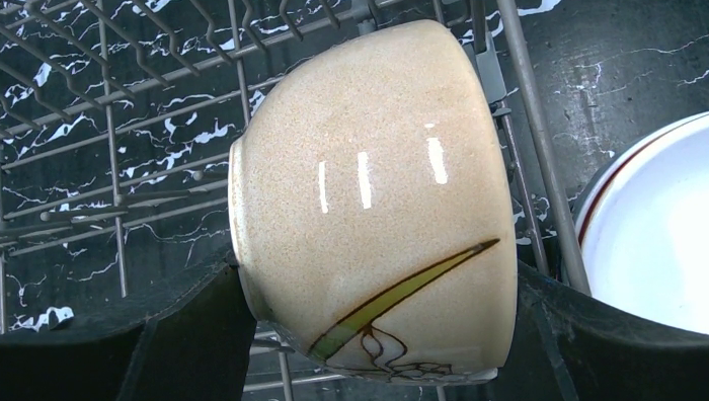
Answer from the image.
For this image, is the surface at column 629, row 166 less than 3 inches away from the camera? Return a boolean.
False
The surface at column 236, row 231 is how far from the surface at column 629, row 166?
Estimated: 5.1 inches.
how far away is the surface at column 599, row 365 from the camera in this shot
About 2.5 inches.
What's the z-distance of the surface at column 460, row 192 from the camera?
Depth: 3.6 inches.
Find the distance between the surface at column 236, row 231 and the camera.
It's roughly 4.5 inches from the lens.
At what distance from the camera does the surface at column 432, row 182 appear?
Close to 3.6 inches.
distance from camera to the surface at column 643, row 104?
9.7 inches from the camera.
